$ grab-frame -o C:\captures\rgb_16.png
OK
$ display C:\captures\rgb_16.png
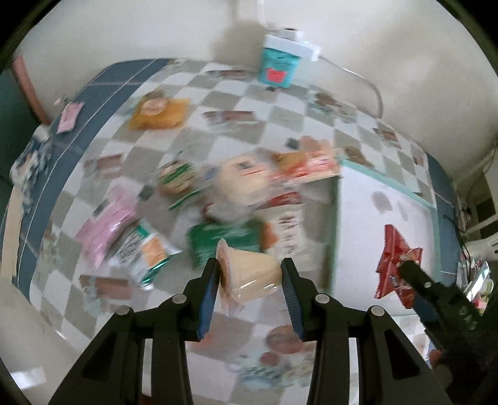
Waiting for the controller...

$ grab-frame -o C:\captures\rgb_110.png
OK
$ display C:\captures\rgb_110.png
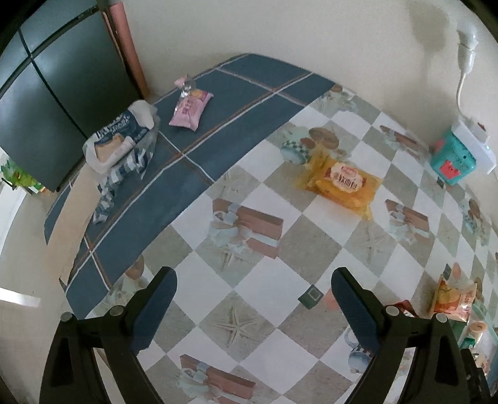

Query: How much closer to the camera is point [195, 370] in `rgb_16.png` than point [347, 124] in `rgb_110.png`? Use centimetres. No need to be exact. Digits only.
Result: 14
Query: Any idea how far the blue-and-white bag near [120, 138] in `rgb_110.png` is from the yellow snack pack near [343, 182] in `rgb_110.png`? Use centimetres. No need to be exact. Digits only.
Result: 35
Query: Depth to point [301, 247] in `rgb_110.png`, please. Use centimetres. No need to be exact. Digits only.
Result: 22
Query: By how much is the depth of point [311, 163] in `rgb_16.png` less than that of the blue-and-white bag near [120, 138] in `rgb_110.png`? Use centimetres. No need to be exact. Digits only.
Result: 4
